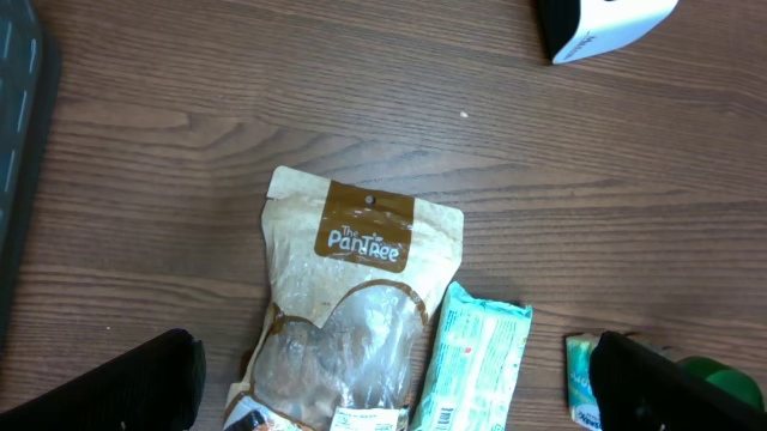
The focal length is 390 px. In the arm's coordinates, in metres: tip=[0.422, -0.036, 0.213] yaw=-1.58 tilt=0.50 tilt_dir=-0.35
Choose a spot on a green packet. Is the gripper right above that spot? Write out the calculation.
Green packet: at (472, 372)
Spot straight below the gripper: (335, 265)
Offset right in the picture ~ 0.110 m
Offset up in the picture ~ -0.086 m
Picture right, in the arm's axes = (cos(yaw), sin(yaw)) = (cos(-1.58), sin(-1.58)) = (-0.009, -1.000)
Picture up, in the arm's axes = (-sin(yaw), cos(yaw)) = (1.000, -0.009)
Move = offset right * picture right + offset up * picture up = 0.110 * (-0.009, -1.000) + (-0.086) * (1.000, -0.009) = (-0.087, -0.109) m
Target = tip + move = (0.422, -0.036) + (-0.087, -0.109) = (0.335, -0.145) m
Length of the move = sqrt((-0.087)**2 + (-0.109)**2) = 0.139 m
Lined up (within 0.02 m)? 0.139 >= 0.02, so no
